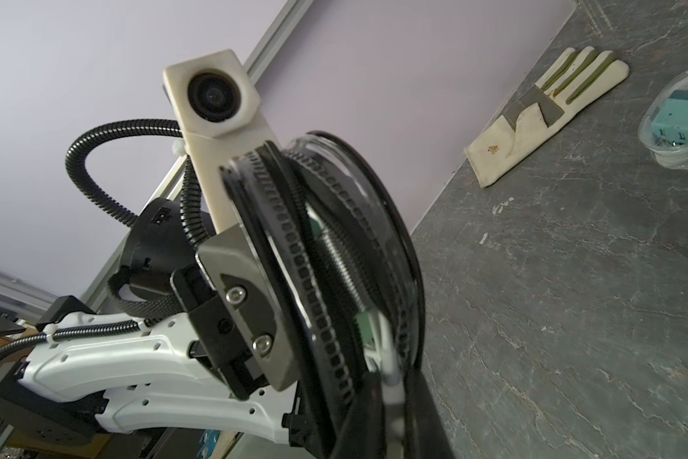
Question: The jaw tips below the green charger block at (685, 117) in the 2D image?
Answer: Yes.

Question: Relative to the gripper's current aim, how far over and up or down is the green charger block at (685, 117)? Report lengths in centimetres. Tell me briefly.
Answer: Shift 29.6 cm to the right and 0.3 cm up.

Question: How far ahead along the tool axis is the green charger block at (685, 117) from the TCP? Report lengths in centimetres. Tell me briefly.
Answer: 28.0 cm along the approach axis.

